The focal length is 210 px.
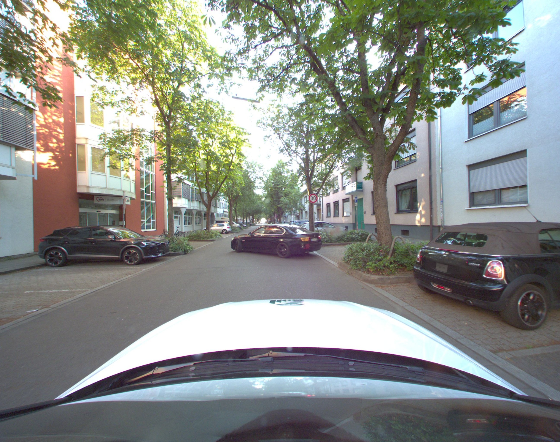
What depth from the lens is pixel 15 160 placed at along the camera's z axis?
26.5 ft

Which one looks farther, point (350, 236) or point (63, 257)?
point (350, 236)

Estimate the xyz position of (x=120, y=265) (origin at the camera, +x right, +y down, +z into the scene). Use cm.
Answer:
(-627, 175, 805)

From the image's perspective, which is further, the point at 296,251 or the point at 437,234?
the point at 296,251

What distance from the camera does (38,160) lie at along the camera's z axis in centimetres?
1028

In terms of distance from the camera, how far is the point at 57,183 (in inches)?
442

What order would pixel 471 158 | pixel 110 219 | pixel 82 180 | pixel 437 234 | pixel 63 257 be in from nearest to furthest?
pixel 437 234, pixel 63 257, pixel 471 158, pixel 82 180, pixel 110 219

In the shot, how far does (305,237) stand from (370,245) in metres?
3.05

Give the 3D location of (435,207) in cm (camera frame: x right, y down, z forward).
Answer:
(798, -65, 1107)

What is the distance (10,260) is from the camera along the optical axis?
28.9 ft

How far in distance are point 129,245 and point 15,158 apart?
5510mm

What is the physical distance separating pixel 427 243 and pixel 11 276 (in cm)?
1164

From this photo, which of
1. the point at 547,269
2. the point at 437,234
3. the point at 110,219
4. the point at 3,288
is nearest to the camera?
the point at 547,269

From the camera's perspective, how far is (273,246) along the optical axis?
9.16m

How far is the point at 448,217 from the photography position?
1032 centimetres

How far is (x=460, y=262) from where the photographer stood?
3.44 meters

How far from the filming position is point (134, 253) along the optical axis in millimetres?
8164

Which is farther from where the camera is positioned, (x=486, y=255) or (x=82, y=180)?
(x=82, y=180)

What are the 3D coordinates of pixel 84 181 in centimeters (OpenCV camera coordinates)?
(-1187, -227, 1249)

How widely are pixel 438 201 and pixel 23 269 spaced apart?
696 inches

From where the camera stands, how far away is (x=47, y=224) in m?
10.6

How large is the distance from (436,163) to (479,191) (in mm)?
2606

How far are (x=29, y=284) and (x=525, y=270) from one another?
1069cm
